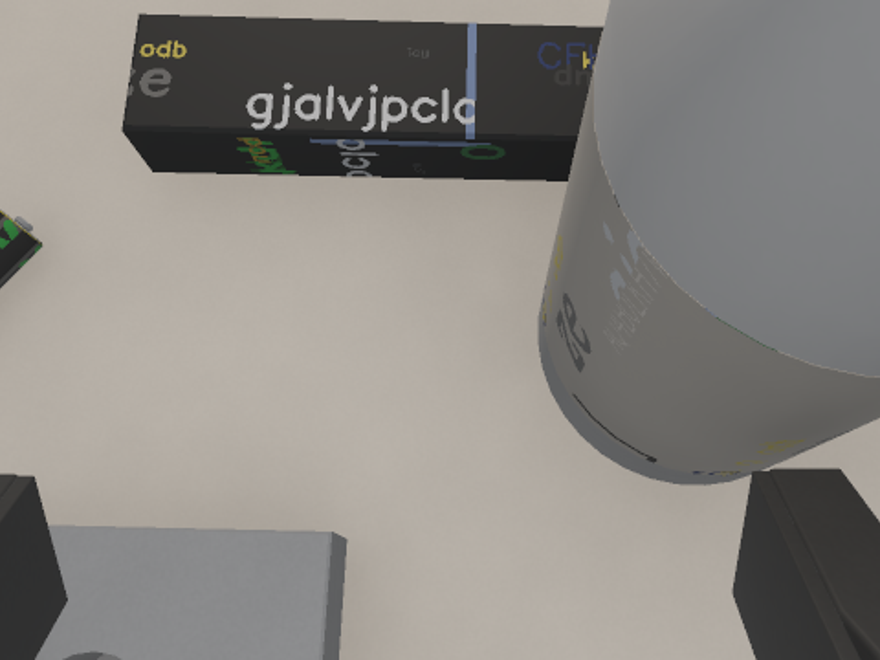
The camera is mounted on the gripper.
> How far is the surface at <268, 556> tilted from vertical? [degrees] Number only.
90
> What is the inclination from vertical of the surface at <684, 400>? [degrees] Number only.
0
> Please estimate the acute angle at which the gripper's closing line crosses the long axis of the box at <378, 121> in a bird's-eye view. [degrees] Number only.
1
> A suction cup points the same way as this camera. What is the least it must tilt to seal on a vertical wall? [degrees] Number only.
73
